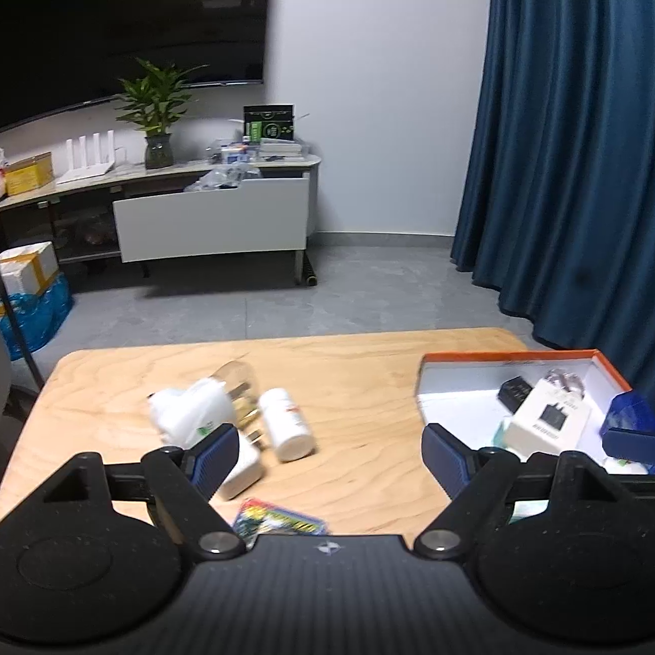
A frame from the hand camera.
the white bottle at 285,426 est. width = 34 millimeters
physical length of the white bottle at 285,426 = 62 millimeters
